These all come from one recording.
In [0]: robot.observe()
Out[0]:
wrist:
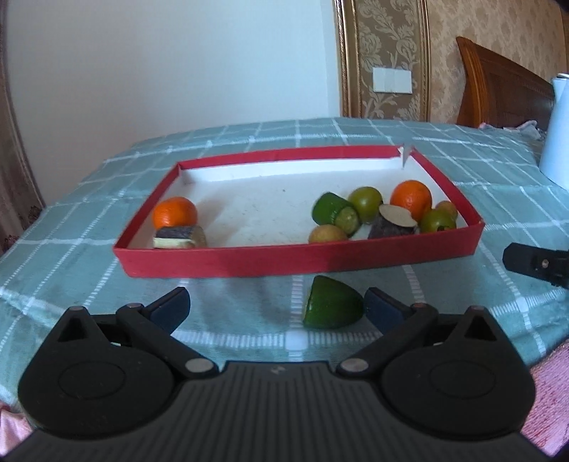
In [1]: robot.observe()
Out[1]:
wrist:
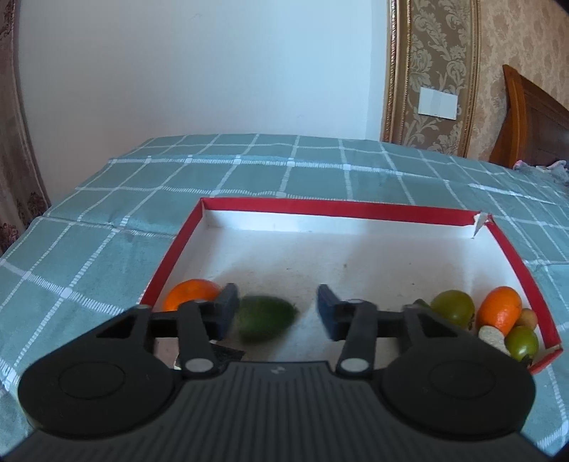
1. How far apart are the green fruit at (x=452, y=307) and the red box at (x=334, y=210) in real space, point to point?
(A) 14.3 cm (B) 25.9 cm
A
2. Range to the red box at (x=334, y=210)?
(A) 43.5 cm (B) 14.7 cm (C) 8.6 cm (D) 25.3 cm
D
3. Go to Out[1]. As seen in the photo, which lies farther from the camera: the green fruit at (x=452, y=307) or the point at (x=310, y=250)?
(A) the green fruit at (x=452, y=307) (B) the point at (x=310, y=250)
B
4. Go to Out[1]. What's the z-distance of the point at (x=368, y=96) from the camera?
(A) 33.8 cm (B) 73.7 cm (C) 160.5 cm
B
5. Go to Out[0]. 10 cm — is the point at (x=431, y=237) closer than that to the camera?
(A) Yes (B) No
B
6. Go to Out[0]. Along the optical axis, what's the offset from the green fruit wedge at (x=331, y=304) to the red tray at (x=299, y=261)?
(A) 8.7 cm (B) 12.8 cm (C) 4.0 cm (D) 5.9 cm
C
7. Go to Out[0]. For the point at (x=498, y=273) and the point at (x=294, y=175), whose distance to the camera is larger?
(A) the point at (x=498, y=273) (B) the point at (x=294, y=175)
B
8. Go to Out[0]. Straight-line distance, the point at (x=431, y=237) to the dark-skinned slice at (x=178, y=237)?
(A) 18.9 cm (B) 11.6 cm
A
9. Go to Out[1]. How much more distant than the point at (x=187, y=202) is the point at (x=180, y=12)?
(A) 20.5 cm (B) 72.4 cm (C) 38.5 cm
A
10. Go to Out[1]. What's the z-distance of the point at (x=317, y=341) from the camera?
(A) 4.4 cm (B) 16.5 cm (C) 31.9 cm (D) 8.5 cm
B
